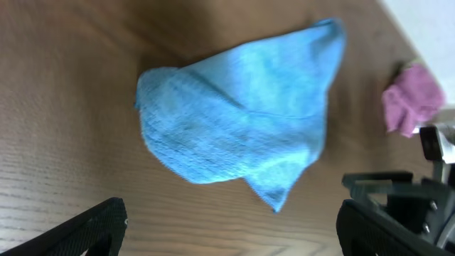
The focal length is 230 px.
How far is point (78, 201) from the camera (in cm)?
18.7
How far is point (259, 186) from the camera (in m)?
0.300
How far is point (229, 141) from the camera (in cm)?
25.7
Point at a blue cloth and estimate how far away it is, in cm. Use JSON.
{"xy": [232, 109], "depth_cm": 26.4}
